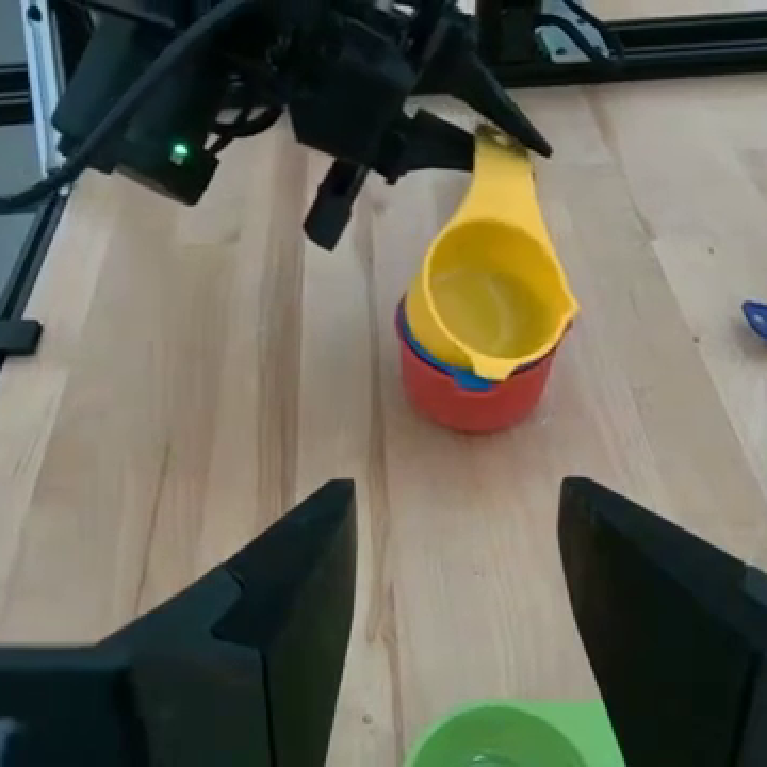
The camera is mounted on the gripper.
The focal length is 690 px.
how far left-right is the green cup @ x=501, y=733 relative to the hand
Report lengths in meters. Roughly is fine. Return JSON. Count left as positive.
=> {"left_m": -0.03}
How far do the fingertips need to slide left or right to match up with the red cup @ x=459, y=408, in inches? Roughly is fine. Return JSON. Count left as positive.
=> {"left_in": -1}
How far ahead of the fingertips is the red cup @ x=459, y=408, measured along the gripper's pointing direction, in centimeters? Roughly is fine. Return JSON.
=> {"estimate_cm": 23}
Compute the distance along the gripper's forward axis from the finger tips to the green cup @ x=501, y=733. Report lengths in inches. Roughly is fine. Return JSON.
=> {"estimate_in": 4}
